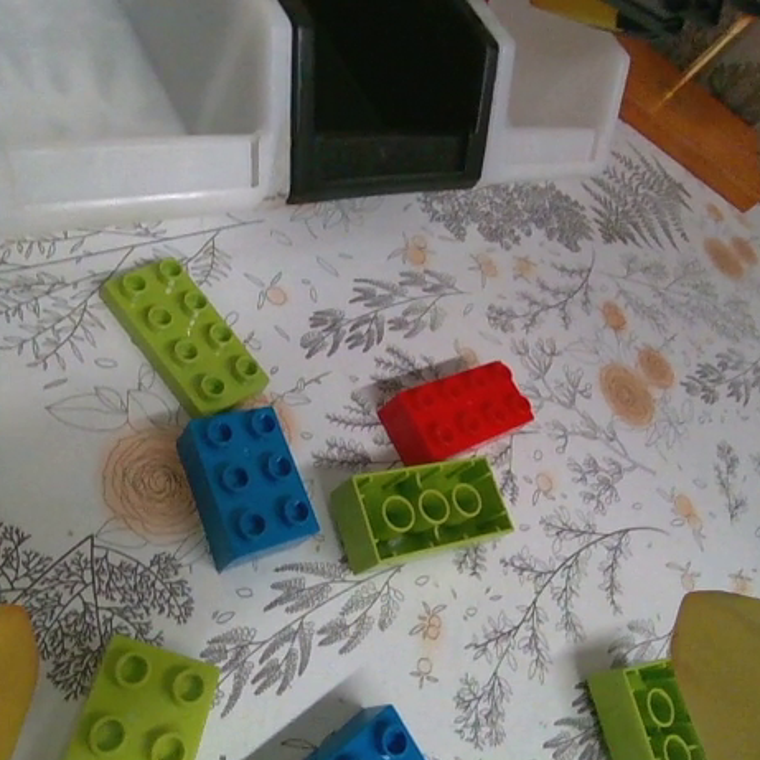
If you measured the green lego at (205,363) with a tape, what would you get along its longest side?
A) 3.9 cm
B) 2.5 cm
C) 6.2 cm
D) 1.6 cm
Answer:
C)
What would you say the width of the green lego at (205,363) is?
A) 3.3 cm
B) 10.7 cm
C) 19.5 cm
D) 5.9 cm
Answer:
A)
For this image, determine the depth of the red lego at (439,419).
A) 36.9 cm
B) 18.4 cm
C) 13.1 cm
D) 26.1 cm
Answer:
D)
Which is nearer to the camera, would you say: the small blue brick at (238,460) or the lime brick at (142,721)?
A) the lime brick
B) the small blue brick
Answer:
A)
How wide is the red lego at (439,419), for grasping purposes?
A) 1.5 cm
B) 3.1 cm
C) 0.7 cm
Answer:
B)
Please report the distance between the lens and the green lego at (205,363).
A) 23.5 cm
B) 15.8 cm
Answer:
A)
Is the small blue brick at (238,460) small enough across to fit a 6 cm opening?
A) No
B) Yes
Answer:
B)
